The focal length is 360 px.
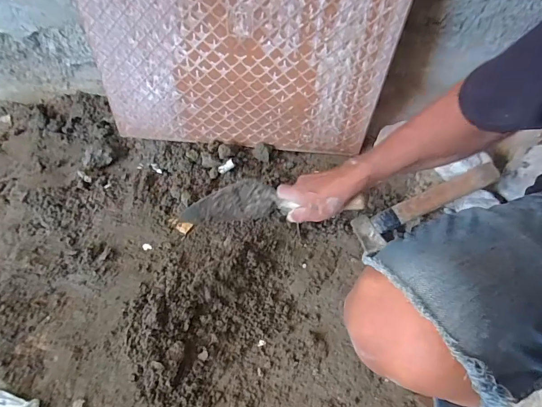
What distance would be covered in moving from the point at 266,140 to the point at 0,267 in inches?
21.91

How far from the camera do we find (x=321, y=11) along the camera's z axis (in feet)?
1.776

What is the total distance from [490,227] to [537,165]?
515mm

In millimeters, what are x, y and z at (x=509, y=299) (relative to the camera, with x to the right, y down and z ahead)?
(149, 60, 218)

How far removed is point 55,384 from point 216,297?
0.930 feet

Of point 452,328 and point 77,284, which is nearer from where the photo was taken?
point 452,328

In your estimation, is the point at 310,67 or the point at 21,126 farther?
the point at 21,126

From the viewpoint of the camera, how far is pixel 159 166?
75.0 centimetres

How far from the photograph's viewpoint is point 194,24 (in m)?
0.565

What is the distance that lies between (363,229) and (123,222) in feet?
1.518

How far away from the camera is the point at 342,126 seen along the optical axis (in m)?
0.699

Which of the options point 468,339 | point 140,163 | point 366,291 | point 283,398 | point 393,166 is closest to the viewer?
point 468,339

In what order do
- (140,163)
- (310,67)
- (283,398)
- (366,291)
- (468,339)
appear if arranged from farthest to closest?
(140,163) → (310,67) → (283,398) → (366,291) → (468,339)

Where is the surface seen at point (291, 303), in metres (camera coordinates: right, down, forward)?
(0.037, 0.178, 0.622)

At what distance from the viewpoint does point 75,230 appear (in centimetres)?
69.3

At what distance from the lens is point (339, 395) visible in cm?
55.3

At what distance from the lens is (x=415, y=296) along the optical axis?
0.704 ft

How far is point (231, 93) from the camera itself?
25.81 inches

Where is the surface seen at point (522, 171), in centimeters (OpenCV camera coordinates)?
(47.9, -6.1, 67.2)

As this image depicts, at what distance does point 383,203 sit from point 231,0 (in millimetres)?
442

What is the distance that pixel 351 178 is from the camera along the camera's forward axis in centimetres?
47.7

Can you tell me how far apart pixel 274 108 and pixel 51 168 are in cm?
48.9
